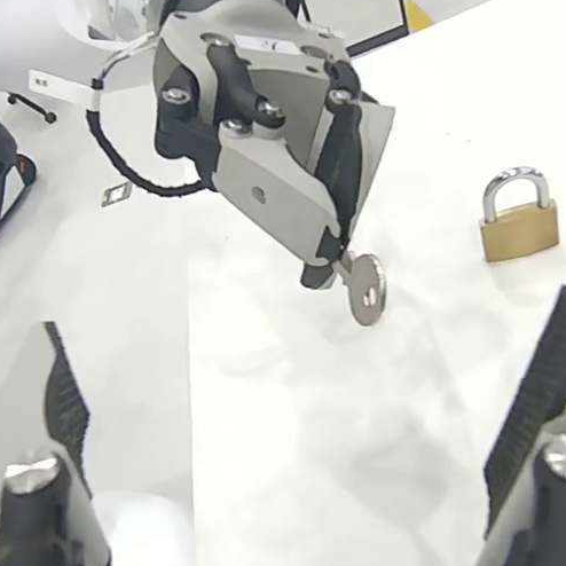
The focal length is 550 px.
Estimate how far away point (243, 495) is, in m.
0.308
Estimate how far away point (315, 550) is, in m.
0.271
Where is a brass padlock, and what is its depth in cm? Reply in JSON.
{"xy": [512, 233], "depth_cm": 33.1}
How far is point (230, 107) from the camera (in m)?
0.192
